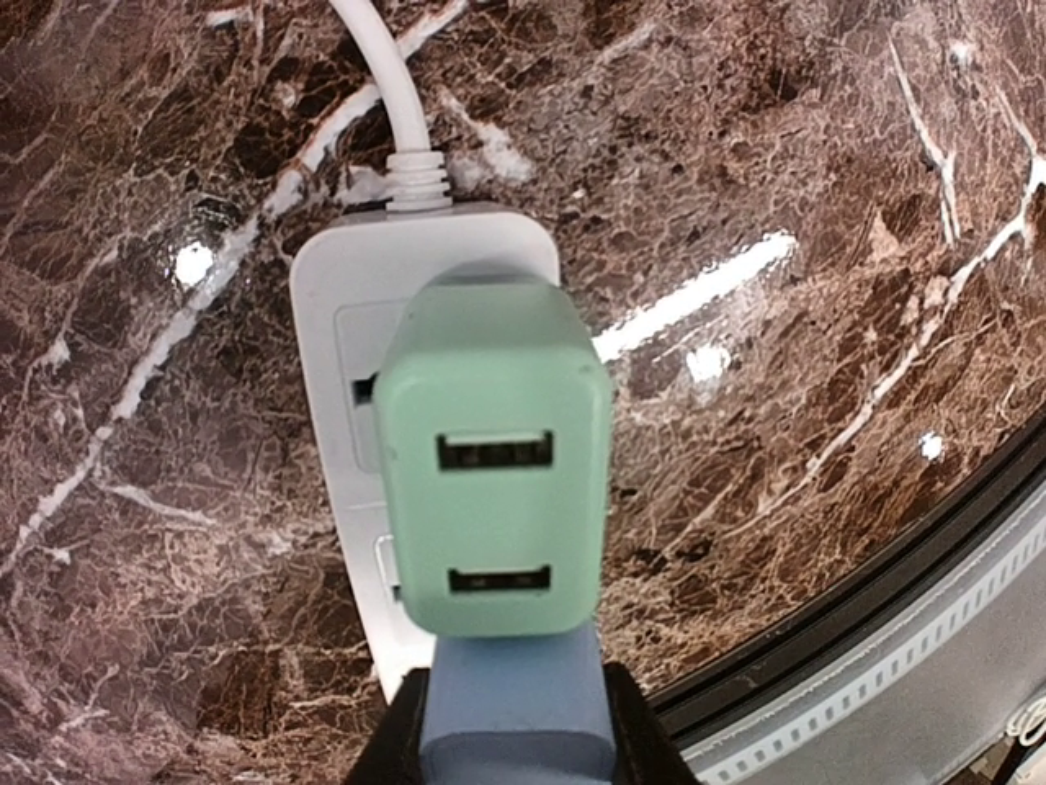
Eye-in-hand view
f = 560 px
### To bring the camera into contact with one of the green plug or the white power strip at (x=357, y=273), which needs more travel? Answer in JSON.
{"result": "the white power strip"}

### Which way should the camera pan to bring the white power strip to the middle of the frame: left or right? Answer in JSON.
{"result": "left"}

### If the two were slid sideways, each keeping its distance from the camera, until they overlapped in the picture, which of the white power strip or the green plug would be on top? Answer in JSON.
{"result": "the green plug"}

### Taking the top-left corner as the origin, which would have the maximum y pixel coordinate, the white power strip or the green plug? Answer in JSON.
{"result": "the green plug"}

